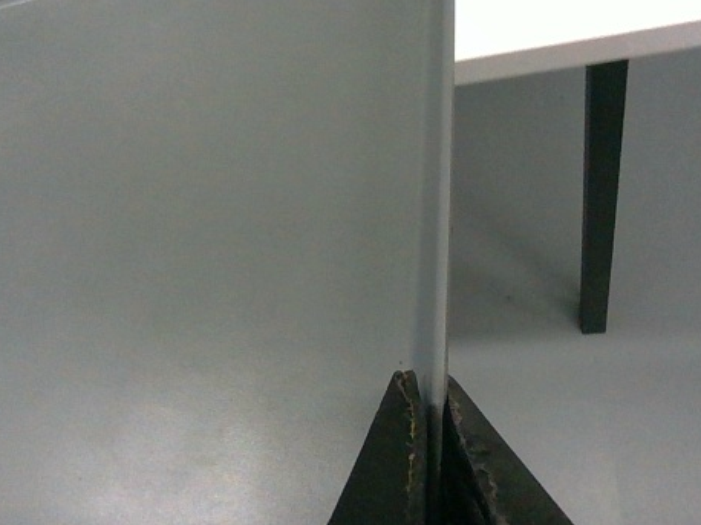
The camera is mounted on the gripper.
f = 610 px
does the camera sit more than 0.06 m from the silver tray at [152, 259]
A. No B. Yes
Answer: B
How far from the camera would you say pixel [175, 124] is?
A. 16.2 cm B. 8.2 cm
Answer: A
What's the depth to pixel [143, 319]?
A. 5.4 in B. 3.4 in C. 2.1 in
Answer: A
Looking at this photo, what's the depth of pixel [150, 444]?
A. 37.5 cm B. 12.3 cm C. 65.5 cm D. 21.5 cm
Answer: B
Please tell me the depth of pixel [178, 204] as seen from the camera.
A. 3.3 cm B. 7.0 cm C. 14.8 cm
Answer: C
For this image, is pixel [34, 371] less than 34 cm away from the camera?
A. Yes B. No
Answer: A
